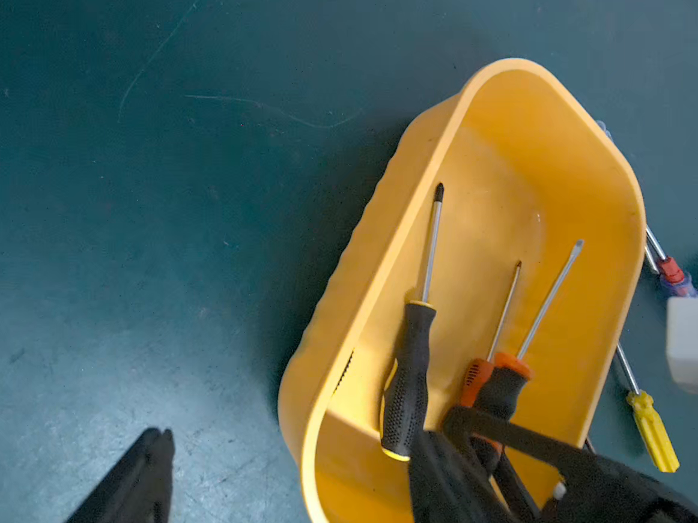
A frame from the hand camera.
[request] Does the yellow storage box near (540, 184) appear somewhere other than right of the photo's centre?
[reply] No
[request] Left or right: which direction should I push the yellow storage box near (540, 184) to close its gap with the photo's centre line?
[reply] Left
